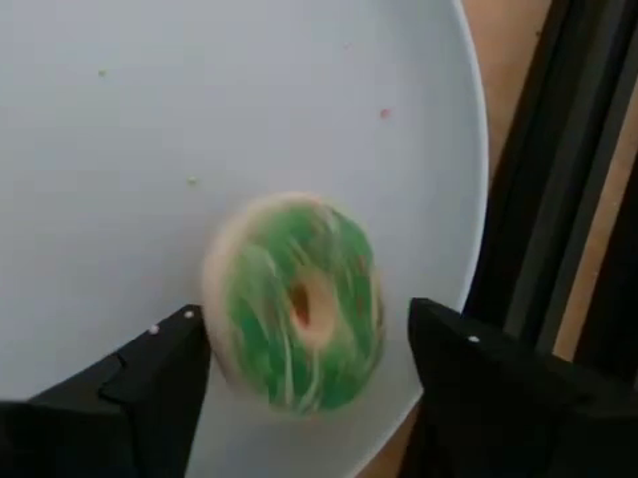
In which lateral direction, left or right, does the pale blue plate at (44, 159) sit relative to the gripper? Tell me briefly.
Pretty sure it's left.
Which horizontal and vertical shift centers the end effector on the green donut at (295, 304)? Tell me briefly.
0.5cm to the left and 1.1cm up.
